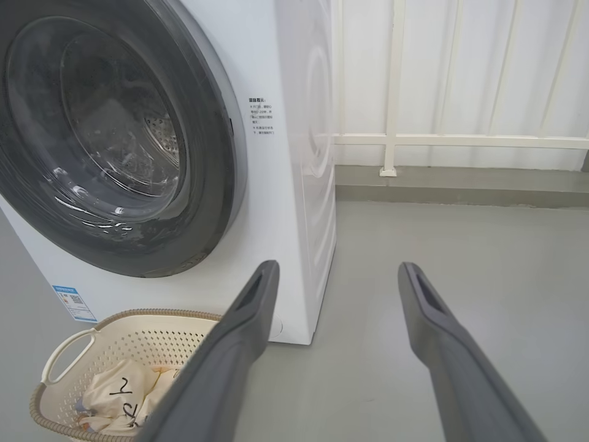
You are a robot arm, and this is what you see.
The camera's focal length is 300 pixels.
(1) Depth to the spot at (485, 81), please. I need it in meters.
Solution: about 0.970 m
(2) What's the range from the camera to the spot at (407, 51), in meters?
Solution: about 1.001 m
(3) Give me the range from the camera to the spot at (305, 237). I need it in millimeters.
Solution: about 516 mm
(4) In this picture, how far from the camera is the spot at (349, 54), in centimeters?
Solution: about 104.0 cm
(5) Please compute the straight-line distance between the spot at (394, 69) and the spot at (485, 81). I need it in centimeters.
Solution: about 31.7 cm
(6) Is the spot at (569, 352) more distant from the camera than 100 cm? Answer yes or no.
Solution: no
